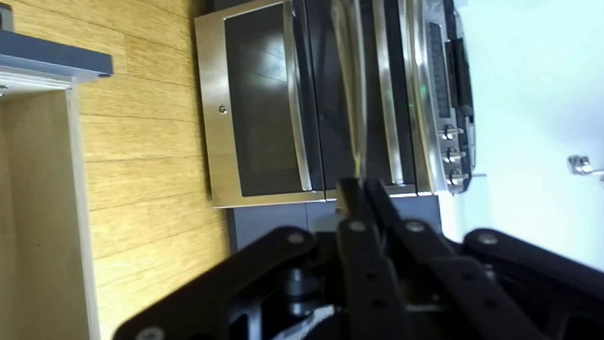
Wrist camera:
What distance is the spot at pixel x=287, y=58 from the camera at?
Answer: 1.61 m.
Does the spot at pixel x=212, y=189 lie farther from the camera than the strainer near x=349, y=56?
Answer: Yes.
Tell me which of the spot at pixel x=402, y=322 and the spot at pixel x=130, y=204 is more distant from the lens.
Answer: The spot at pixel x=130, y=204.
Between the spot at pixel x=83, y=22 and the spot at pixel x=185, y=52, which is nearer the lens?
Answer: The spot at pixel x=83, y=22.
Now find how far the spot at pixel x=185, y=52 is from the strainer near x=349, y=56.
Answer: 1.56 m.
